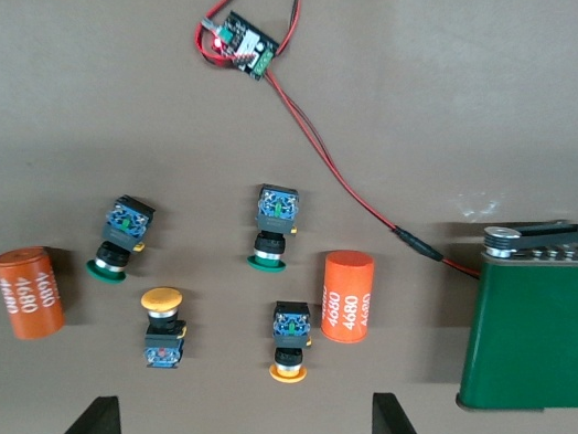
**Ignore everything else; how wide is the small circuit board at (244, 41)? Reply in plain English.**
The real-world width of the small circuit board at (244, 41) is close to 2.9 centimeters.

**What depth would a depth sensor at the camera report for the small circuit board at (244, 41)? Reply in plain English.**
The depth of the small circuit board at (244, 41) is 35.8 centimeters.

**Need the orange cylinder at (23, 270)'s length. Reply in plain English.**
Measured along its longest side, the orange cylinder at (23, 270) is about 8.6 centimeters.

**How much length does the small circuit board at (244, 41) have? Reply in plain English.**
The longest side of the small circuit board at (244, 41) is approximately 5.0 centimeters.

